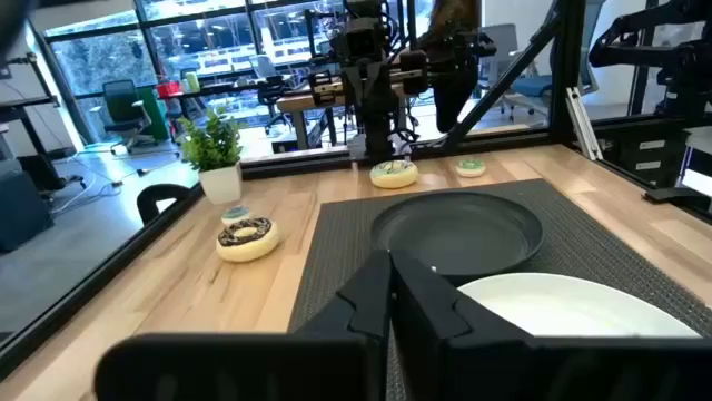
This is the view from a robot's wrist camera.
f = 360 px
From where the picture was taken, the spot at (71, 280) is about 2.215 m away.
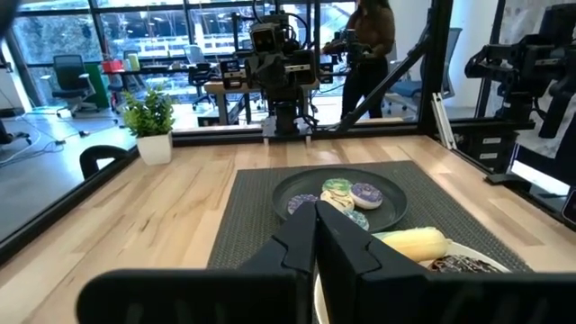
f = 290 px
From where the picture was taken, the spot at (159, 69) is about 3.801 m away.
